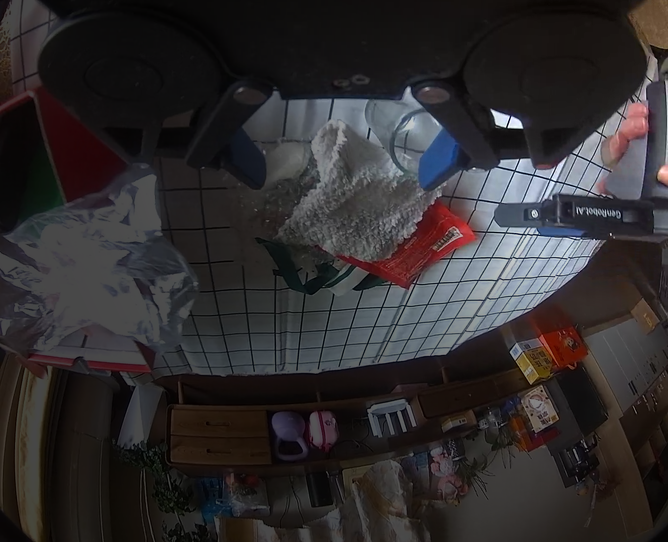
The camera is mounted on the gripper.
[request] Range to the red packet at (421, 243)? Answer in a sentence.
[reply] In this image, the depth of the red packet at (421, 243) is roughly 13.5 in.
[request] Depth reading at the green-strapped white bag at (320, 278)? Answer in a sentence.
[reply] The camera sees the green-strapped white bag at (320, 278) at a depth of 13.5 in.
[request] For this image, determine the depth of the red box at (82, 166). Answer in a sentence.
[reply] The red box at (82, 166) lies at roughly 5.9 in from the camera.
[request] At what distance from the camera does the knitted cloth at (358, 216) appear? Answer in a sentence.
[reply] From where the picture was taken, the knitted cloth at (358, 216) is about 10.7 in away.
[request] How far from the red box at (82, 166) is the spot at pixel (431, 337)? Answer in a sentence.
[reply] The spot at pixel (431, 337) and the red box at (82, 166) are 22.0 in apart.
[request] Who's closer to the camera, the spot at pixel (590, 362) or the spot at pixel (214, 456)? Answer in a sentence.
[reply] Between the spot at pixel (590, 362) and the spot at pixel (214, 456), the lens is nearest to the spot at pixel (214, 456).
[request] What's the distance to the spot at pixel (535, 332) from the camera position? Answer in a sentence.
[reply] The z-distance from the camera to the spot at pixel (535, 332) is 74.8 in.
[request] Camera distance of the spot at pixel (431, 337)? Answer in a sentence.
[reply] The distance from the camera to the spot at pixel (431, 337) is 21.3 in.
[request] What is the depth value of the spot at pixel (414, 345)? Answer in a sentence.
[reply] In this image, the depth of the spot at pixel (414, 345) is roughly 21.5 in.
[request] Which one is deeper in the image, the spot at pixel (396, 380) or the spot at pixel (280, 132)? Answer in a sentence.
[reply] As for the spot at pixel (280, 132) and the spot at pixel (396, 380), the farther away is the spot at pixel (396, 380).
